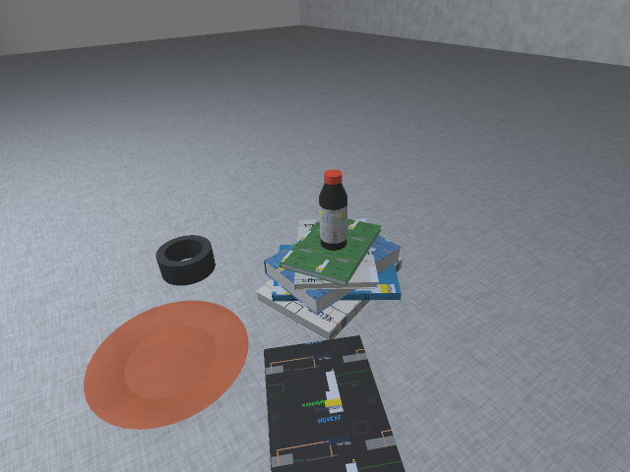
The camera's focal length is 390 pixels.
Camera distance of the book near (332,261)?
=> ~26.2 inches
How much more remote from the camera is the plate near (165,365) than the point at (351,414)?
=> ~3.5 inches
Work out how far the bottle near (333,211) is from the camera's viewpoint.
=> ~25.4 inches
